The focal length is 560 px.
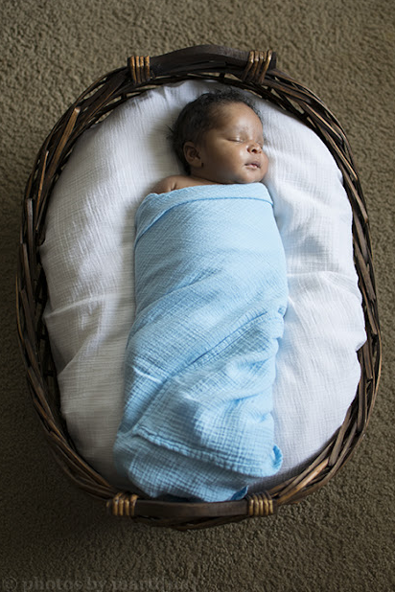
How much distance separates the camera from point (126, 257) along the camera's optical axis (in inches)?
40.2

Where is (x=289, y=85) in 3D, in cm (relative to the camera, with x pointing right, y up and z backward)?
(18, 41, -109)

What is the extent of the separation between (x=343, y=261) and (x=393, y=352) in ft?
1.14

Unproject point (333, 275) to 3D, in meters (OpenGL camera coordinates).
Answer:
(0.24, 0.04, -1.00)

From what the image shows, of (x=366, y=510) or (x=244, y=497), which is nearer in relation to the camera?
(x=244, y=497)

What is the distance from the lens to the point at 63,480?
114 centimetres

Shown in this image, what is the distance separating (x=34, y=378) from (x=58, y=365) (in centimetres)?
13

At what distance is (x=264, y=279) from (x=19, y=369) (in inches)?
23.0

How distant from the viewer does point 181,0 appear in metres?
1.45

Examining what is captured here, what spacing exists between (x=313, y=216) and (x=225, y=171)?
0.61ft

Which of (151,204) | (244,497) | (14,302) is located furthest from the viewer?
(14,302)

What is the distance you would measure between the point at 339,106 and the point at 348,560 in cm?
106

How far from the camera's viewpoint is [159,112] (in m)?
1.12

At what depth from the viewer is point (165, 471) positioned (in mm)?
824

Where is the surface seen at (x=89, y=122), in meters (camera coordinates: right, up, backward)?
(-0.21, 0.34, -1.10)

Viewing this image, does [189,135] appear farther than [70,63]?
No

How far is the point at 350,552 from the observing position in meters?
1.14

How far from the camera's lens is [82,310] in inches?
38.4

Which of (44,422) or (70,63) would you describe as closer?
(44,422)

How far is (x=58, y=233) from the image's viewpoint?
1022 mm

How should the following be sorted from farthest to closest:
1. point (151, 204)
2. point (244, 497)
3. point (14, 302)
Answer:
point (14, 302)
point (151, 204)
point (244, 497)

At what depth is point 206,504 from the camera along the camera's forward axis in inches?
31.3

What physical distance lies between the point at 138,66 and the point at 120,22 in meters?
0.51
